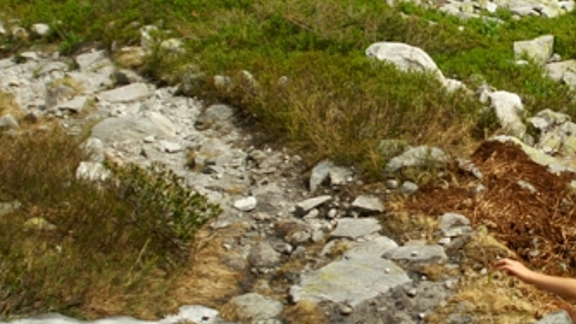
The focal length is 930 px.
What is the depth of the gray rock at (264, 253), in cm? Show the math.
Edges: (247, 255), (280, 255)
Actual size ≈ 26.6 cm
Apparent size = 280 - 247 = 33 px
Distance from the camera = focal length * actual size / apparent size = 930 * 26.6 / 33 = 749.6 cm
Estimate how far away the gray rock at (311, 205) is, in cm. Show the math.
Edges: (294, 212), (330, 195)
Actual size ≈ 34.8 cm
Apparent size = sqrt((330 - 294)^2 + (212 - 195)^2) = 40 px
Distance from the camera = focal length * actual size / apparent size = 930 * 34.8 / 40 = 809.1 cm
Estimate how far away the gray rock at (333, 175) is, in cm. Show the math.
Edges: (308, 180), (353, 170)
Actual size ≈ 40.9 cm
Apparent size = sqrt((353 - 308)^2 + (180 - 170)^2) = 46 px
Distance from the camera = focal length * actual size / apparent size = 930 * 40.9 / 46 = 826.9 cm
